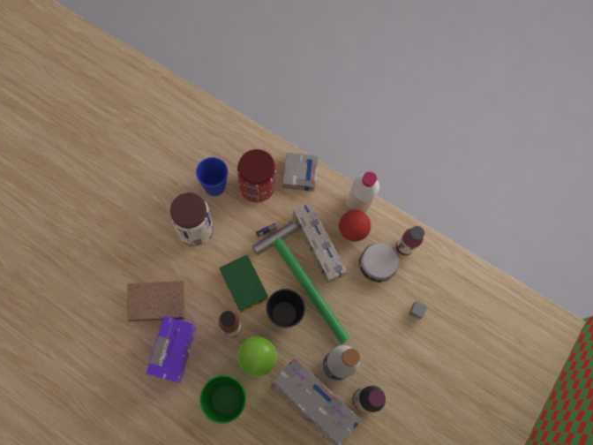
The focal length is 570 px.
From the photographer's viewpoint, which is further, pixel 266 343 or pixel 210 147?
pixel 210 147

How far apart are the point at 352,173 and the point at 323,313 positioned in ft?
3.956

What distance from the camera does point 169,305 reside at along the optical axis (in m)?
1.220

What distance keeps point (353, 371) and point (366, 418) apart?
0.182 meters

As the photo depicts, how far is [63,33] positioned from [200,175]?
570 mm

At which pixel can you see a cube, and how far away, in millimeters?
(417, 310), 1250 millimeters

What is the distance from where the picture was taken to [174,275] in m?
1.267

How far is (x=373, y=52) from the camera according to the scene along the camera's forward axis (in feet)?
8.376

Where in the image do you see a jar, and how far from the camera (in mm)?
(257, 176), 1223 mm

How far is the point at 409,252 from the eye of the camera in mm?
1285

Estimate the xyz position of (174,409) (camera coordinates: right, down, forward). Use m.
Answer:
(-0.256, 0.391, 1.178)

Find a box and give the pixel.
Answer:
(315,403)

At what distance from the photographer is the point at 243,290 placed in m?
1.236

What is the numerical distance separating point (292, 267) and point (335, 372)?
0.895 ft

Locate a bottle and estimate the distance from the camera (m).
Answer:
[229, 323], 1.108 m

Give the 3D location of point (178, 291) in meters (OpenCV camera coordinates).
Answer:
(-0.258, 0.152, 1.231)

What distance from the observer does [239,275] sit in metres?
1.247

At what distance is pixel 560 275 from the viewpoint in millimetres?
2280

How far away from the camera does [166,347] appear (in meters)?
1.144

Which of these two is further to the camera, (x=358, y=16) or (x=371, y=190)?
(x=358, y=16)
